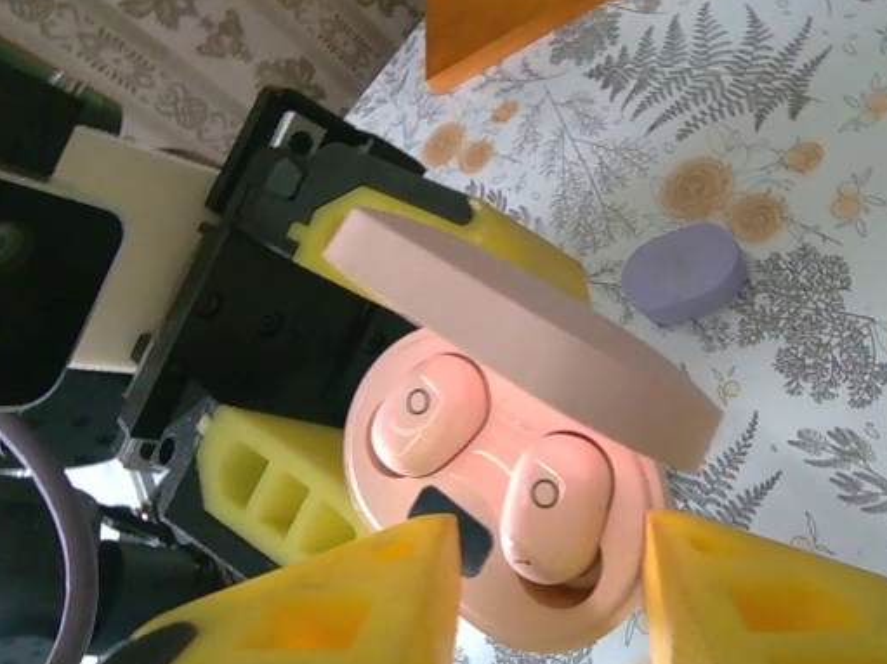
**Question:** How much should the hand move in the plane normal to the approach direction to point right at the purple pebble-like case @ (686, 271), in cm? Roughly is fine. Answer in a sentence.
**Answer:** In the gripper's frame, pointing the fingers straight at the purple pebble-like case @ (686, 271) calls for a shift of 7 cm right and 6 cm down.

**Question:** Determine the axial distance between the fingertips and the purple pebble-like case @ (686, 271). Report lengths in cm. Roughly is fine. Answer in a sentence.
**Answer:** The forward distance from the fingertips along the gripper's axis to the purple pebble-like case @ (686, 271) is 22 cm.

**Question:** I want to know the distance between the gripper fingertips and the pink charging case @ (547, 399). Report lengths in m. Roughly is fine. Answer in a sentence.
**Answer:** From the fingertips, the distance to the pink charging case @ (547, 399) comes to 0.03 m.

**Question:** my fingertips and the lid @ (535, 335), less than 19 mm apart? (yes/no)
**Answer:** No

